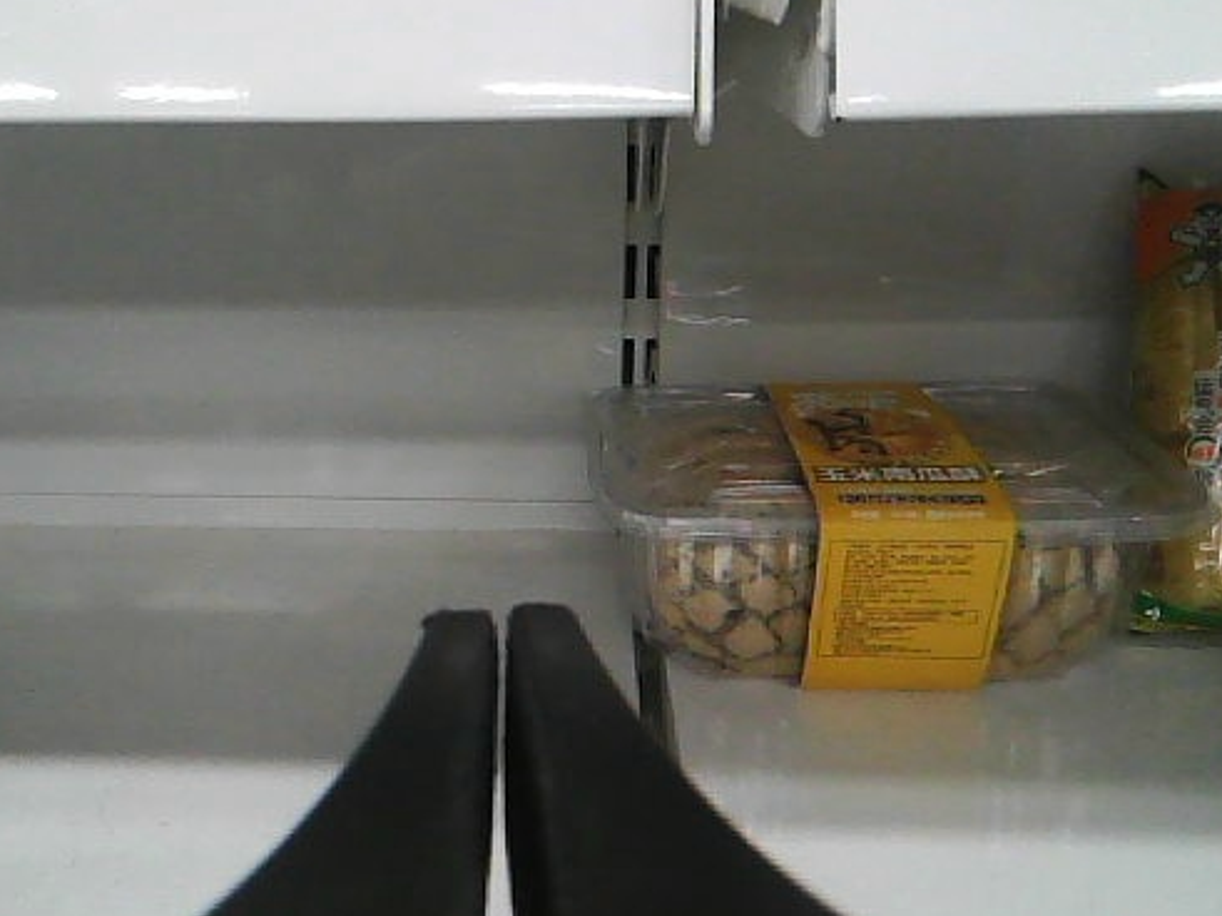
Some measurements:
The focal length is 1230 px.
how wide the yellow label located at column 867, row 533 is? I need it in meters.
0.073 m
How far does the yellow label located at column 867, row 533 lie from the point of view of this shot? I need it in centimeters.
47.1 cm
